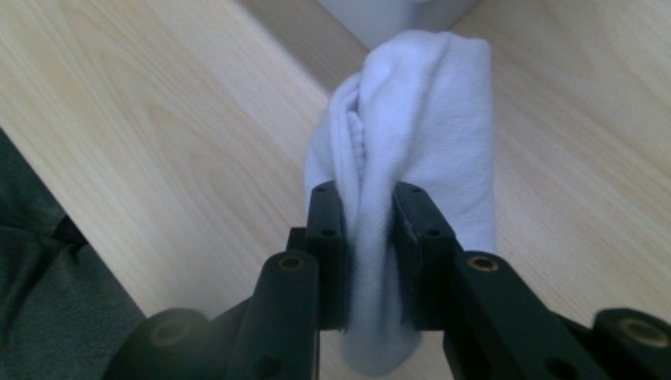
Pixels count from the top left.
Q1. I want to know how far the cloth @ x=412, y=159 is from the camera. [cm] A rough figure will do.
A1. Looks like 12cm.

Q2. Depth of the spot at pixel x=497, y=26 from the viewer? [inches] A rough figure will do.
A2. The depth is 7in.

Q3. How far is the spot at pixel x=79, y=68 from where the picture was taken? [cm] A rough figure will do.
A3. Around 19cm.

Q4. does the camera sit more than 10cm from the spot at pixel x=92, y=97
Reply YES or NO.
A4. YES

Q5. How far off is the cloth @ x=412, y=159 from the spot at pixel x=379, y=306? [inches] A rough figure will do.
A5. Roughly 2in in a straight line.

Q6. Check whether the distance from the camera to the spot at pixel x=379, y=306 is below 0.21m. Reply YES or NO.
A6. YES

